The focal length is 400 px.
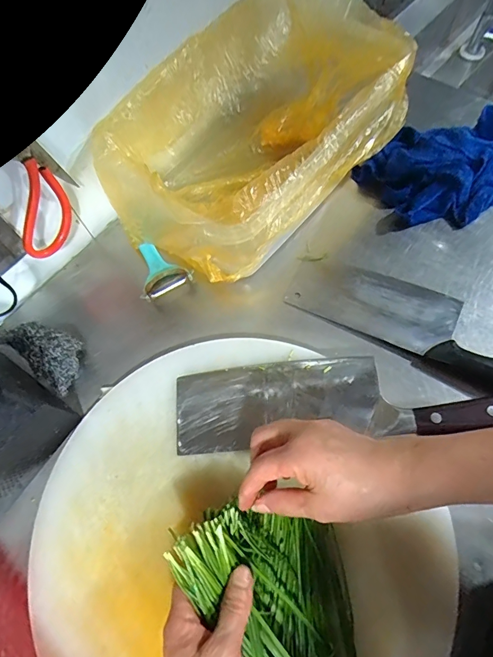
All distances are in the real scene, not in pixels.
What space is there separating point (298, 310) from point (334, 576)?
0.26 metres

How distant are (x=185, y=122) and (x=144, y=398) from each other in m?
0.35

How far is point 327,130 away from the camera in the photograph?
40.5 centimetres

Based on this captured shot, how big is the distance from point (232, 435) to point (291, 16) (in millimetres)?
524

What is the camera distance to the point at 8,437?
0.34m

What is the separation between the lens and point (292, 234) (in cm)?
48.5

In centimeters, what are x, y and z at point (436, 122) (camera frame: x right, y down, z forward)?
(27.5, -29.8, 58.3)

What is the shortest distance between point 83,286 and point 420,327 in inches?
17.14

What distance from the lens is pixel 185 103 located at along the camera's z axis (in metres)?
0.49

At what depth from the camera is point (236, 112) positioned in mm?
514

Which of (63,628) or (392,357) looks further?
(392,357)

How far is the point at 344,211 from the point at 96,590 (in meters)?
0.48

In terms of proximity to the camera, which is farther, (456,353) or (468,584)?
(456,353)

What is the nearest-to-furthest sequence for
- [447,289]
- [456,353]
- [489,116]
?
[456,353]
[447,289]
[489,116]

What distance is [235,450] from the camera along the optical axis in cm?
37.7

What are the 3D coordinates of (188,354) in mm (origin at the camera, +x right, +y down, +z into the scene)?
(-62, 28, 425)

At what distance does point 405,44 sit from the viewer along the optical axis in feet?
1.48

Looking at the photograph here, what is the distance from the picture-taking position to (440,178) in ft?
1.55

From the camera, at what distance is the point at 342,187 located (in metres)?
0.51

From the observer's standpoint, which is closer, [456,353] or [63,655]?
[63,655]

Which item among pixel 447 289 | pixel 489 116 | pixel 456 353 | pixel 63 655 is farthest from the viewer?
pixel 489 116

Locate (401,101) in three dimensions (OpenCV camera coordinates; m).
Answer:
(0.185, -0.270, 0.480)

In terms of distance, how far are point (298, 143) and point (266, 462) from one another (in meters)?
0.44
